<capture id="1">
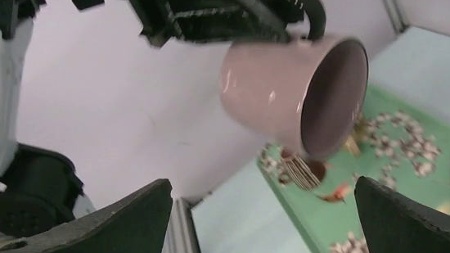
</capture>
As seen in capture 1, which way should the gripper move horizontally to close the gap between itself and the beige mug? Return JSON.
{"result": "right"}
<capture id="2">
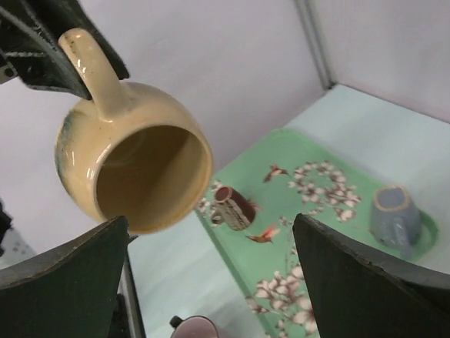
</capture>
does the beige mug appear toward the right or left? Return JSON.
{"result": "left"}
